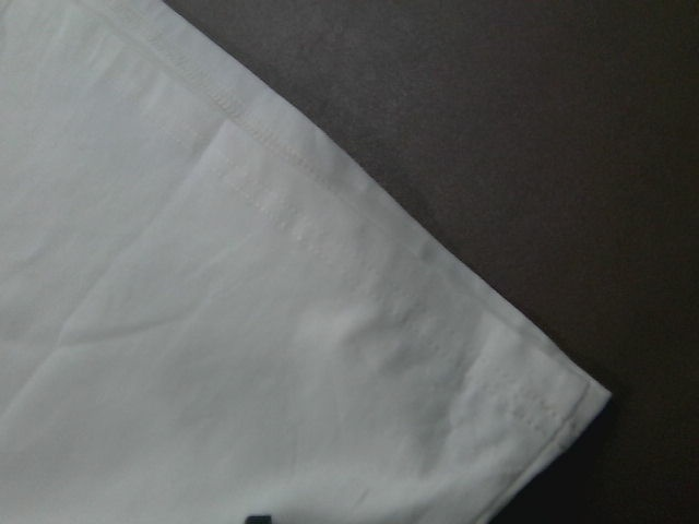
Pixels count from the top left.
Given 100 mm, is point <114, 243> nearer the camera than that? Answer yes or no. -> no
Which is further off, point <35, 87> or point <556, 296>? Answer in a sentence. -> Of the pair point <35, 87> and point <556, 296>, the one farther out is point <35, 87>.
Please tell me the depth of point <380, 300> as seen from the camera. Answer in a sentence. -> Looking through the camera, point <380, 300> is about 167 mm away.
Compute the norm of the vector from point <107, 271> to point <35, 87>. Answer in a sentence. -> The Euclidean distance from point <107, 271> to point <35, 87> measures 110 mm.
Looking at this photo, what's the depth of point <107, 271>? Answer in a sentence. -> The camera depth at point <107, 271> is 201 mm.
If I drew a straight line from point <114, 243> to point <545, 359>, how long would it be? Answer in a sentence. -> As the crow flies, point <114, 243> to point <545, 359> is 166 mm.
